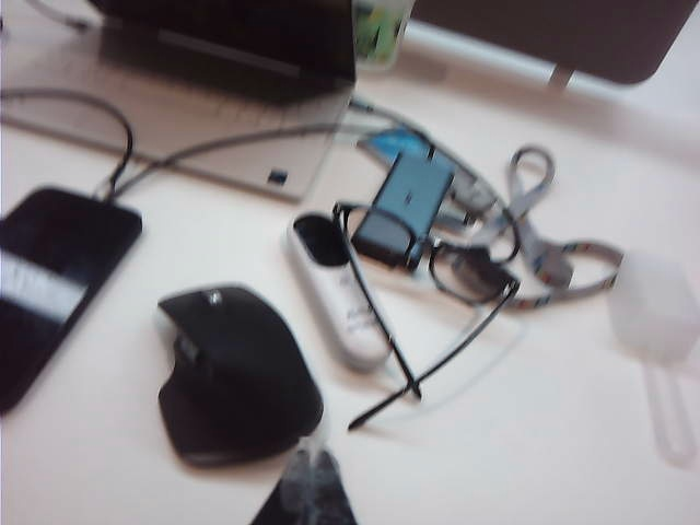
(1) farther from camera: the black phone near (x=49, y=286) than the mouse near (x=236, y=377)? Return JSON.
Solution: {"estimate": true}
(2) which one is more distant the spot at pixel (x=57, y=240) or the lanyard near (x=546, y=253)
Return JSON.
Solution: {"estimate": "lanyard near (x=546, y=253)"}
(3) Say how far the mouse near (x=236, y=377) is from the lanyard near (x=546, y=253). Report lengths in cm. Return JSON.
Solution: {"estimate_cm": 27.2}
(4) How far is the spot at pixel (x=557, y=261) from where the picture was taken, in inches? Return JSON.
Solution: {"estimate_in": 15.6}
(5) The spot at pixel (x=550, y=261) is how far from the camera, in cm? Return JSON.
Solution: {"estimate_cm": 39.5}
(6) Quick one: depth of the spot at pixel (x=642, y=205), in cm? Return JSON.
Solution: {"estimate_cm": 49.9}
